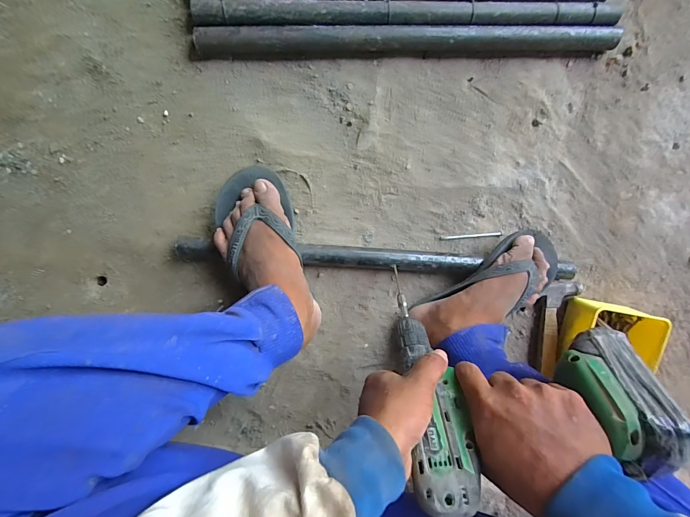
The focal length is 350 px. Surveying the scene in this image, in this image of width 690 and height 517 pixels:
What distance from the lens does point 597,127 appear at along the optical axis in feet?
1.771

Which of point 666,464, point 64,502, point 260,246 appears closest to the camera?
point 64,502

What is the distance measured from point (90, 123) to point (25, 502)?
47.2 cm

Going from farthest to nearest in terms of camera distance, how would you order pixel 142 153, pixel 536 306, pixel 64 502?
pixel 536 306
pixel 142 153
pixel 64 502

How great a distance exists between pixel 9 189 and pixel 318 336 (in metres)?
0.470

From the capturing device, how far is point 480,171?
0.529 metres

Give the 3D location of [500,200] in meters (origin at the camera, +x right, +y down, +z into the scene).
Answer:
(0.245, -0.092, 0.546)

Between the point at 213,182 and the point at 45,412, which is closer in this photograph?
the point at 45,412

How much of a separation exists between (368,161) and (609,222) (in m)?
0.400

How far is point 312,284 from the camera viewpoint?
527 mm

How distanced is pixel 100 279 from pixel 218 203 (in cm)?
22.7

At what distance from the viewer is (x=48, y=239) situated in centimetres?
48.8

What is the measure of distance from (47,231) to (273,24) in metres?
0.422

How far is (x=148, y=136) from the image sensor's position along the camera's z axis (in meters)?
0.487

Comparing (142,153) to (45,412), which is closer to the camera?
(45,412)

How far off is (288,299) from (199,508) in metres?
0.225

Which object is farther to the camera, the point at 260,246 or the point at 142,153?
the point at 142,153

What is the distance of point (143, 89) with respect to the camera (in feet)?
1.576

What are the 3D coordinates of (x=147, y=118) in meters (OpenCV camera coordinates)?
(-0.278, -0.197, 0.485)

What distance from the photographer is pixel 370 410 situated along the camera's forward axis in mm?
297

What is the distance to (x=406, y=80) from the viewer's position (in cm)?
50.8

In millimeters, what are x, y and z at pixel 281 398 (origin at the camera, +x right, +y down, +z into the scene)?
(-102, 225, 553)

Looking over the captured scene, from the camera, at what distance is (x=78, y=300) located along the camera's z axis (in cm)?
50.6
